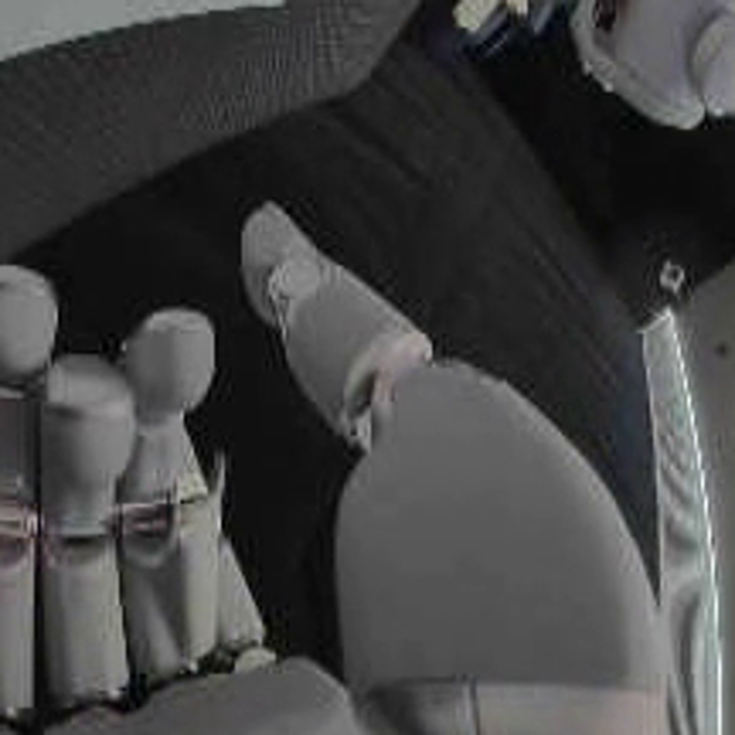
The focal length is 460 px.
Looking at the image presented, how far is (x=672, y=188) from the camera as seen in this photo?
7.299 feet

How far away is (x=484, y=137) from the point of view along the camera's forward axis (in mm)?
1864

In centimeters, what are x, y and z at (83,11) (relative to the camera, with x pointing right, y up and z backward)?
(-12.8, 14.1, -16.7)

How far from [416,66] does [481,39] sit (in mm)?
278

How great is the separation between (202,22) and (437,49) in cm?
189.4

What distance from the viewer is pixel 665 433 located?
197.6cm

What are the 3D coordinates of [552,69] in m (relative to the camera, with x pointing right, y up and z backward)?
(1.025, 1.253, -2.204)

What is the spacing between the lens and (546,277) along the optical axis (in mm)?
1712

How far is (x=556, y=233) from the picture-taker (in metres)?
2.010

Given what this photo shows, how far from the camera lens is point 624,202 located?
7.774ft

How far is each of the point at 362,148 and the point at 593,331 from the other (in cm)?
123.4

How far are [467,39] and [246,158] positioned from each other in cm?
124.8

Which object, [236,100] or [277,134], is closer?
[236,100]

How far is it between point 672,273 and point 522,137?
109.9 centimetres

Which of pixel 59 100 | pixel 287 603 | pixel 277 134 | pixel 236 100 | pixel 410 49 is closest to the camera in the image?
pixel 59 100

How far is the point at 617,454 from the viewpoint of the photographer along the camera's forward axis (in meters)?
1.623

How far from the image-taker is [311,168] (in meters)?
1.028

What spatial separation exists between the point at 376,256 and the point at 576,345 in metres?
1.010

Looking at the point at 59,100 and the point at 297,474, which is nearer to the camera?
the point at 59,100

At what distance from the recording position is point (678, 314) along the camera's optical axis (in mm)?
2423

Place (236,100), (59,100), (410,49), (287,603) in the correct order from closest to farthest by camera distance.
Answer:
1. (59,100)
2. (236,100)
3. (287,603)
4. (410,49)

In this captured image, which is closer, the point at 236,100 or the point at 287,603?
the point at 236,100

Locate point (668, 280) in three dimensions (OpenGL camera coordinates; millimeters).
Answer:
(1786, 417, -2434)
